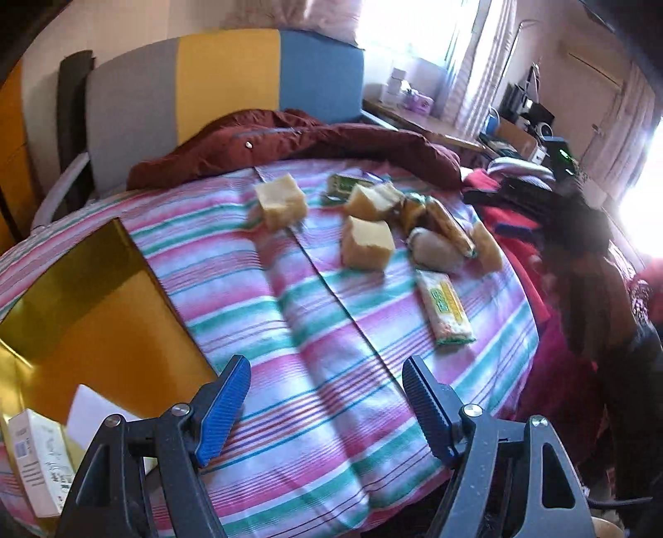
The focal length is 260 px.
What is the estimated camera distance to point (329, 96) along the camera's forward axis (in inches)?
31.85

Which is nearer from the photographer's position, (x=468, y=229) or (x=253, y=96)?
(x=468, y=229)

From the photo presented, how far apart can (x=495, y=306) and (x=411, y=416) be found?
0.718 feet

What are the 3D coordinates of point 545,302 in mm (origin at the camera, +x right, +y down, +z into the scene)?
(367, 22, 311)

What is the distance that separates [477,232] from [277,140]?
381 millimetres

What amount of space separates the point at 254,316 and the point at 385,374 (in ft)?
0.452

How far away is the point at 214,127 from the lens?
16.77 inches

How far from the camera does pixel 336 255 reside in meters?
0.313

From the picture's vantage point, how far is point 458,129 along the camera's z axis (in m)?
1.244

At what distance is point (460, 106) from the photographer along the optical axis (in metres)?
1.168

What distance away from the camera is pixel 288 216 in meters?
0.305

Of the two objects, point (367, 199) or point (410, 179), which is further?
point (410, 179)

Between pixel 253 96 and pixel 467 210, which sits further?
pixel 253 96

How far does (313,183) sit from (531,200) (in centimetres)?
34.1

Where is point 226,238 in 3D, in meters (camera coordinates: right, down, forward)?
(-0.125, -0.064, 0.302)

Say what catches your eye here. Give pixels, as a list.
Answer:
- gold box [83,298]

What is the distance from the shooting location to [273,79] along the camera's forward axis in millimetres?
680

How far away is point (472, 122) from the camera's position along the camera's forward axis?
1.199m
